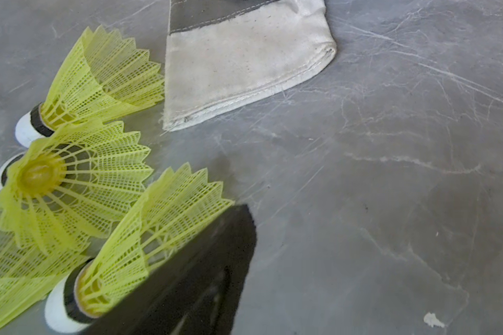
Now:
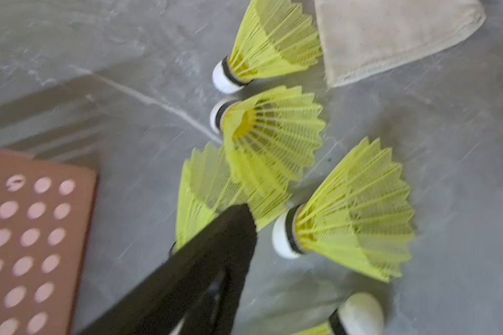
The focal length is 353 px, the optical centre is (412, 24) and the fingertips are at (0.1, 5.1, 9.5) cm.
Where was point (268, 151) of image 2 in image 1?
[72, 209]
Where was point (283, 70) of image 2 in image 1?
[107, 112]
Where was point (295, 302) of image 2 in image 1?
out of view
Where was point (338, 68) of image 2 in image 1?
[177, 109]
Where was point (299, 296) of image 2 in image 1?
out of view
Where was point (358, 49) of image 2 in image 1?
[204, 89]
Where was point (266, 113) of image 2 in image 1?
[79, 165]
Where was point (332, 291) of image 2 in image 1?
out of view
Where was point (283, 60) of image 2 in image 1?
[108, 97]
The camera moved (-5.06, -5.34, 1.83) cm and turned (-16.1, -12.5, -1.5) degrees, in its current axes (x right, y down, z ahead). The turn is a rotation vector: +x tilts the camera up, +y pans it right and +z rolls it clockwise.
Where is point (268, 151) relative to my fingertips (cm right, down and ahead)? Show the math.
Match in image 1: (72, 209)
Lens distortion: small
Corrected for the turn = (72, 209) rotated by (16.1, 12.5, 1.5) degrees = (214, 73)
Disparity in y = 73 - 151 = -78 px
Pixels from centre = 73 - 24 = 49 px
Depth = (focal length × move down - pixels from centre × move ahead) / disparity = (353 × (-5.34) - 49 × 1.83) / (-78) = (-1885.02 - 89.67) / (-78) = -1974.69 / (-78) = 25.3 cm
Right of the camera ≈ -10.4 cm
Down from the camera ≈ 8.5 cm
From the fingertips = (right, down, depth) - fingertips = (-10.4, 8.5, 25.3) - (0.1, 5.1, 9.5) = (-10.5, 3.4, 15.8) cm
Between the fingers? no
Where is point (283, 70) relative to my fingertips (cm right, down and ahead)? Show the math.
Match in image 1: (107, 112)
Lens distortion: small
Corrected for the turn = (107, 112) rotated by (16.1, 12.5, 1.5) degrees = (226, 0)
Disparity in y = 0 - 70 = -70 px
Pixels from centre = 0 - 24 = -24 px
Depth = (focal length × move down - pixels from centre × move ahead) / disparity = (353 × (-5.34) - (-24) × 1.83) / (-70) = (-1885.02 - (-43.92)) / (-70) = -1841.1 / (-70) = 26.3 cm
Right of the camera ≈ -9.7 cm
Down from the camera ≈ 3.2 cm
From the fingertips = (right, down, depth) - fingertips = (-9.7, 3.2, 26.3) - (0.1, 5.1, 9.5) = (-9.8, -1.9, 16.8) cm
Between the fingers? no
